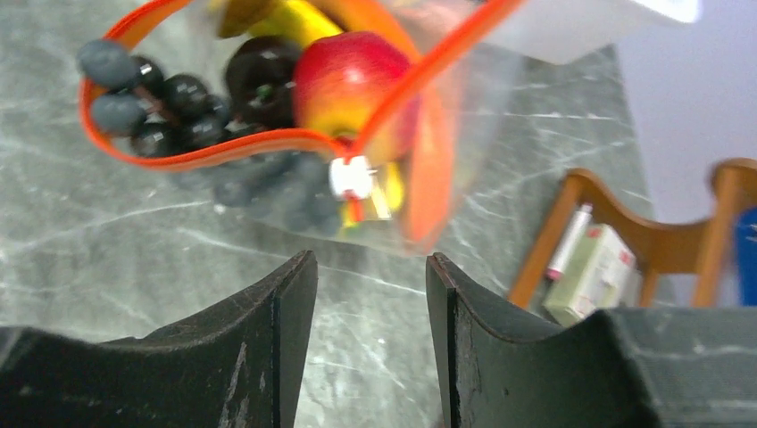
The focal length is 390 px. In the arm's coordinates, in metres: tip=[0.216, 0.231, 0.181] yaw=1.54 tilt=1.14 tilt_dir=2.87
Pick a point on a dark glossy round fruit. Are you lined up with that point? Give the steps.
Dark glossy round fruit: pixel (185, 95)
Going straight down, the gripper lands at: (277, 278)
Offset right in the image ~ -0.071 m
Offset up in the image ~ 0.069 m
Image right, in the arm's axes = (cos(yaw), sin(yaw)) = (cos(1.54), sin(1.54)) = (0.031, 1.000)
Image up, in the arm's axes = (-sin(yaw), cos(yaw)) = (-1.000, 0.031)
Move = offset right * image right + offset up * image up = -0.071 * (0.031, 1.000) + 0.069 * (-1.000, 0.031) = (-0.071, -0.069) m
Target = tip + move = (0.216, 0.231) + (-0.071, -0.069) = (0.145, 0.162) m
Distance to move = sqrt((-0.071)**2 + (-0.069)**2) = 0.099 m
Lined up (within 0.02 m)? 0.099 >= 0.02, so no
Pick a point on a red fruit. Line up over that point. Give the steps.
Red fruit: pixel (351, 69)
Going straight down, the gripper lands at: (277, 278)
Offset right in the image ~ -0.001 m
Offset up in the image ~ 0.095 m
Image right, in the arm's axes = (cos(yaw), sin(yaw)) = (cos(1.54), sin(1.54)) = (0.031, 1.000)
Image up, in the arm's axes = (-sin(yaw), cos(yaw)) = (-1.000, 0.031)
Move = offset right * image right + offset up * image up = -0.001 * (0.031, 1.000) + 0.095 * (-1.000, 0.031) = (-0.095, 0.002) m
Target = tip + move = (0.216, 0.231) + (-0.095, 0.002) = (0.121, 0.233) m
Distance to move = sqrt((-0.095)**2 + 0.002**2) = 0.095 m
Lined up before moving (within 0.02 m)? 0.095 >= 0.02, so no
